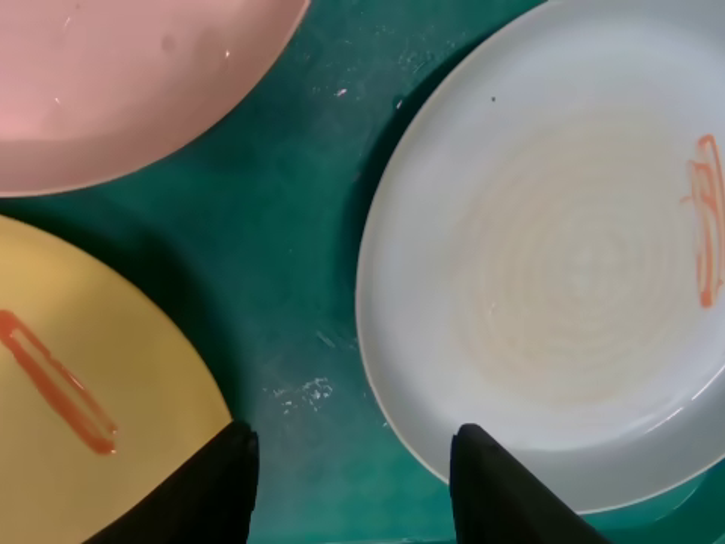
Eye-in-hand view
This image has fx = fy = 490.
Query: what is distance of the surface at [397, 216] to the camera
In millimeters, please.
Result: 166
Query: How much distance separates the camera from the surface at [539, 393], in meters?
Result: 0.19
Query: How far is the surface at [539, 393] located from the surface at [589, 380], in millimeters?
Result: 22
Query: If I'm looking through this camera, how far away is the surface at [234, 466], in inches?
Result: 3
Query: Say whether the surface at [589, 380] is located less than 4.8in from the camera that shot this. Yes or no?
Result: no
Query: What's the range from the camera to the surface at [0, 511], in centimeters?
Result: 16
